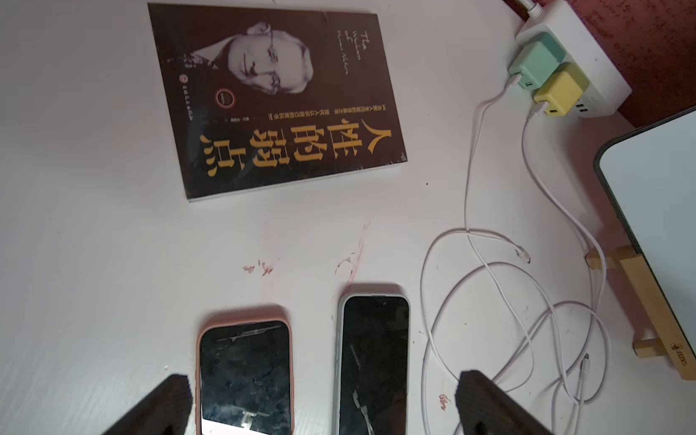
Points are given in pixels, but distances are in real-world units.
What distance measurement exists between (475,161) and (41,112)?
16.07 inches

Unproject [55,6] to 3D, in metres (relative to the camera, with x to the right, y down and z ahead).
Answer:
(-0.218, -0.147, 0.195)

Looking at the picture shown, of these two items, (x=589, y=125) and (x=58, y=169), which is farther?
(x=589, y=125)

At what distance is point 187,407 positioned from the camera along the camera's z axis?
8.8cm

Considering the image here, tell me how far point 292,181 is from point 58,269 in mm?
179

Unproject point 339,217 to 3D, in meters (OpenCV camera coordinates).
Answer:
(-0.009, 0.000, 0.275)

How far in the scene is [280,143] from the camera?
0.798 ft

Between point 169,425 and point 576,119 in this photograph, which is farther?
point 576,119

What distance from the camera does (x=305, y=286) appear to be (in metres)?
0.255

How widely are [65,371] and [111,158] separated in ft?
0.475

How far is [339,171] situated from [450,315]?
19.4 centimetres

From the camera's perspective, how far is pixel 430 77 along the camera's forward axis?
0.338 metres

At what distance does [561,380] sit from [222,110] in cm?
48.5

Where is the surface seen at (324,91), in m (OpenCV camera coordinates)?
(-0.023, -0.110, 0.265)

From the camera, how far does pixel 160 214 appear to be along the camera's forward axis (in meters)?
0.211

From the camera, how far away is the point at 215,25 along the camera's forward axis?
0.752ft

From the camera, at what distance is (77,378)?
179 mm

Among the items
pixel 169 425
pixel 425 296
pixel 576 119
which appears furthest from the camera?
pixel 576 119

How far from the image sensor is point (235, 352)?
0.218 m

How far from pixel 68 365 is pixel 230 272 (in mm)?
121

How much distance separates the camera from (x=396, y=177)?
1.006ft

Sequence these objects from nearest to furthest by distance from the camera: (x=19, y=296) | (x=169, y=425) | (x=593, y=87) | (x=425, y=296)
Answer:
(x=169, y=425), (x=19, y=296), (x=425, y=296), (x=593, y=87)

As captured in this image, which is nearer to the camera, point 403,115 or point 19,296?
point 19,296
